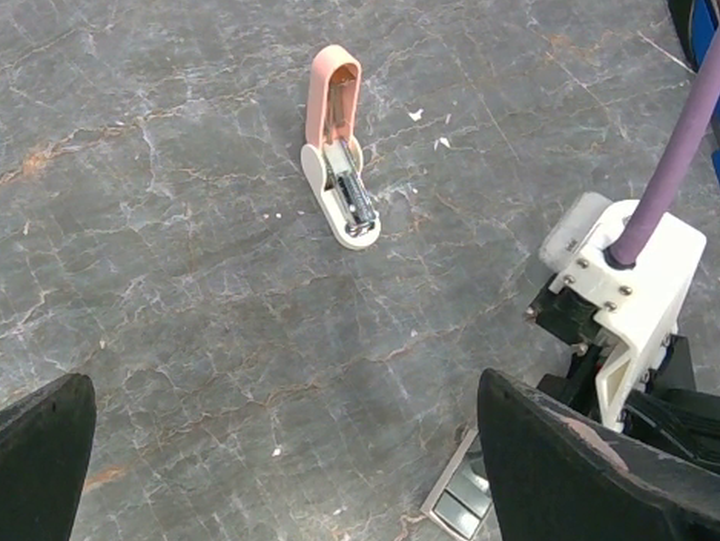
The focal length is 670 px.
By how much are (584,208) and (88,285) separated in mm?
238

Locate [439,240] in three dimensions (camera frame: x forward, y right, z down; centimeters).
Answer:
(41.4, 4.7, -1.8)

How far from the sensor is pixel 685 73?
1.743 ft

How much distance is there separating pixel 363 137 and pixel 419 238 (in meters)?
0.072

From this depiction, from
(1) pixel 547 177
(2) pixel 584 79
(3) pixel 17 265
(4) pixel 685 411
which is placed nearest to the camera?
(4) pixel 685 411

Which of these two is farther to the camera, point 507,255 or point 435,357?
point 507,255

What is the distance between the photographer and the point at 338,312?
1.239 ft

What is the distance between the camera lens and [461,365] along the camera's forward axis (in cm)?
39.7

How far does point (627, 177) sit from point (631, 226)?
1.006 feet

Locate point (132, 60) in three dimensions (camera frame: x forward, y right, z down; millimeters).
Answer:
(375, -131, -120)

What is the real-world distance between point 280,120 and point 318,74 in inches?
2.44

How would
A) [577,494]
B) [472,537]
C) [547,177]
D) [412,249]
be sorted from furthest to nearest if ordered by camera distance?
[547,177] > [412,249] > [472,537] > [577,494]

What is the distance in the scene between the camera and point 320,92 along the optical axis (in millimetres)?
346

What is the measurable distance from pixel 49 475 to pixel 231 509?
230 millimetres

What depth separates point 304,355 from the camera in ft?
1.192

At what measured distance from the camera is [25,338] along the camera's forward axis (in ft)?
1.028

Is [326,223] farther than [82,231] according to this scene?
Yes

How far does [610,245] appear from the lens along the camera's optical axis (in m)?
0.207

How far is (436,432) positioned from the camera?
1.244 feet

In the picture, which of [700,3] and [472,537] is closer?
[472,537]

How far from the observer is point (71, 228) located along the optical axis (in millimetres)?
336

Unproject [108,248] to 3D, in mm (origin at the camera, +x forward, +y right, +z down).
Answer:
(341, -134, -12)

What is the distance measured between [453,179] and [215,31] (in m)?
0.172
